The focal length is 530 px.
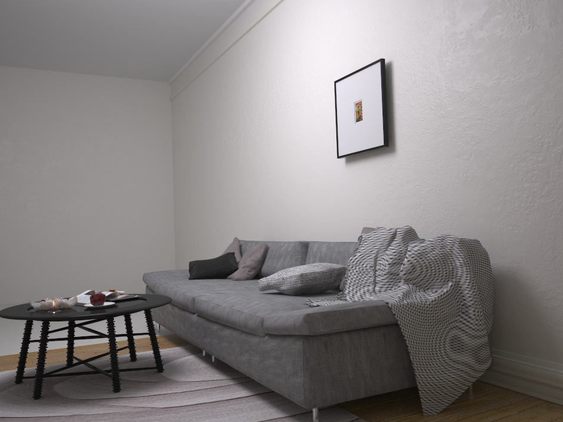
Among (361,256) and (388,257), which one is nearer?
(388,257)

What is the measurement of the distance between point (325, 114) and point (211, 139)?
2.75 metres

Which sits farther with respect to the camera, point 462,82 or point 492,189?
point 462,82

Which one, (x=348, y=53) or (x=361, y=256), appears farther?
(x=348, y=53)

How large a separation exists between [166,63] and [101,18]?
1627 mm

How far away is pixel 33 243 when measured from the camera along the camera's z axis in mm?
7378

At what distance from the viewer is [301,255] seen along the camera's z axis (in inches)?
151

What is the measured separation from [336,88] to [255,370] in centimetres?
220

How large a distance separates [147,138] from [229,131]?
8.29ft

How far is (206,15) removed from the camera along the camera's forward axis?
5810mm

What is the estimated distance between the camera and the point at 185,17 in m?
5.83

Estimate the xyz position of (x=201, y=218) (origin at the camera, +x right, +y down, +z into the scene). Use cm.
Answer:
(-105, 9, 702)

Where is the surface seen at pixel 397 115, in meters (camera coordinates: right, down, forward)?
(0.74, -0.61, 3.37)

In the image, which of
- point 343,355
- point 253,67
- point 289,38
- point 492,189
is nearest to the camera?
point 343,355

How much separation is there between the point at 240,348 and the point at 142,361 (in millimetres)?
1060

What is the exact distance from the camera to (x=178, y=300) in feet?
12.2

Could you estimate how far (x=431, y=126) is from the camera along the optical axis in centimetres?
309

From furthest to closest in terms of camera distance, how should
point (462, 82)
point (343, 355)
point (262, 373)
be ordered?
point (462, 82) → point (262, 373) → point (343, 355)

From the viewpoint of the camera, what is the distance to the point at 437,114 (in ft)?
9.98

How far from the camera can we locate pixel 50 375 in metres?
3.12

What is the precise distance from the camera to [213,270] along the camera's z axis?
14.2 feet

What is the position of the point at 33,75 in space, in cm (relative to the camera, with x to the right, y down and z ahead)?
(-344, -188, 748)

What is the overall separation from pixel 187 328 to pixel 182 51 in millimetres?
4460
